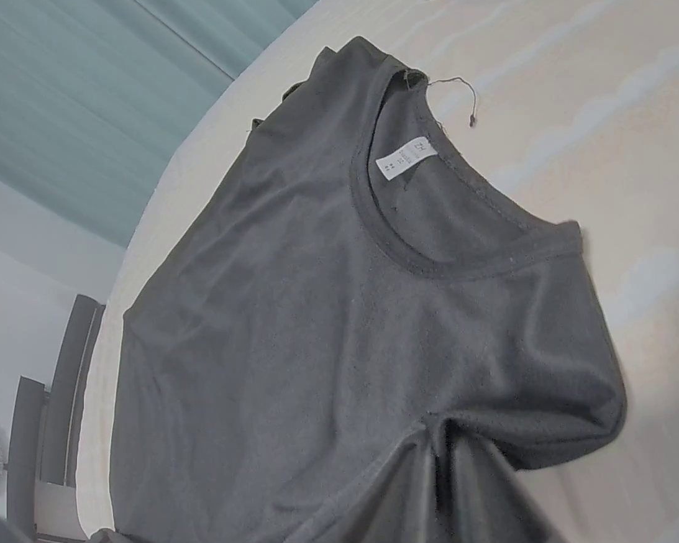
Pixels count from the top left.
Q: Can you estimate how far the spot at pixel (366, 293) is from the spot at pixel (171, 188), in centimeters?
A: ~96.0 cm
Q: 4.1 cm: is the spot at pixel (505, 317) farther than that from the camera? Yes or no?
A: Yes
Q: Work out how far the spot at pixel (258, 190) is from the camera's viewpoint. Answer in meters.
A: ~0.313 m
